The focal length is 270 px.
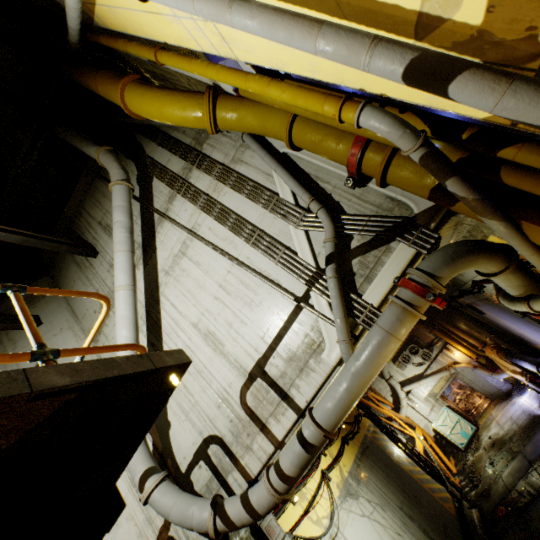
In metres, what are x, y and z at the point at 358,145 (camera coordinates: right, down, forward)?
(1.53, -2.15, 4.67)

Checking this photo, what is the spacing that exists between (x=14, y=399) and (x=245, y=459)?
5.29 meters

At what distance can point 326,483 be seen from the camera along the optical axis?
29.4 feet

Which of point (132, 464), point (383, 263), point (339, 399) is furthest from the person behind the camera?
point (132, 464)

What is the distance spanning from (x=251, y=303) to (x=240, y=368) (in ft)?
4.91

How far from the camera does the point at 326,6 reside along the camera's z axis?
8.45ft

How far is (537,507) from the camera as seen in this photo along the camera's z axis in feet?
31.6

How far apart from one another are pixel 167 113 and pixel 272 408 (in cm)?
693

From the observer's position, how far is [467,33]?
207 centimetres

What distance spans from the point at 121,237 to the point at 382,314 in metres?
6.47

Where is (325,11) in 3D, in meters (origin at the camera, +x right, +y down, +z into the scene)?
(0.54, -2.53, 2.64)

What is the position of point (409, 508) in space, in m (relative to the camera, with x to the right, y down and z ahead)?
(5.32, 9.08, 10.28)

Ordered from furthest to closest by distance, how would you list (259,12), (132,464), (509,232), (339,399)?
(132,464), (339,399), (509,232), (259,12)

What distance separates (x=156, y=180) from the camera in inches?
343

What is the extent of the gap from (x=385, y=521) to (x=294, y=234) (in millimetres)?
10145

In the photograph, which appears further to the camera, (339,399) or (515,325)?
(515,325)

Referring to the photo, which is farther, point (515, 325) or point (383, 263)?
point (515, 325)

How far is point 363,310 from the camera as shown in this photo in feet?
16.5

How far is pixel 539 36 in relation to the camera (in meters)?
1.83

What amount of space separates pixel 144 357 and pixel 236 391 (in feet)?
13.0

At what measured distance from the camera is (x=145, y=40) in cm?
612

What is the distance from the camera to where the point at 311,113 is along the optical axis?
4879 mm

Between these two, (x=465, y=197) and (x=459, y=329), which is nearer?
(x=465, y=197)
